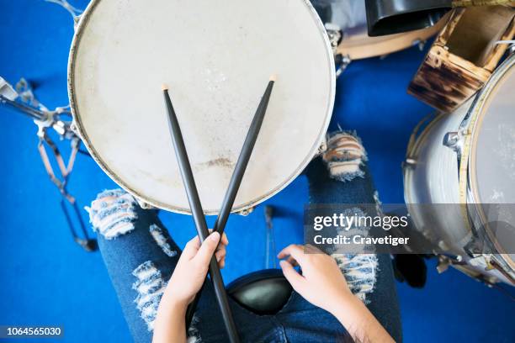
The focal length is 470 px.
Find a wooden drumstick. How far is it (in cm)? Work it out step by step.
Pixel: (238, 176)
Endpoints: (186, 322), (273, 75)
Apparent size = √((273 - 186)² + (322 - 75)²) = 262 px
Real size ≈ 35.5 cm
Distance from the camera = focal length · real size / apparent size = 470 · 35.5 / 262 = 63.7 cm
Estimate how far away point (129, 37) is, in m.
0.647
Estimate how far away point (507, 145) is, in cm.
66.0
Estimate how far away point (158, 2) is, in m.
0.642
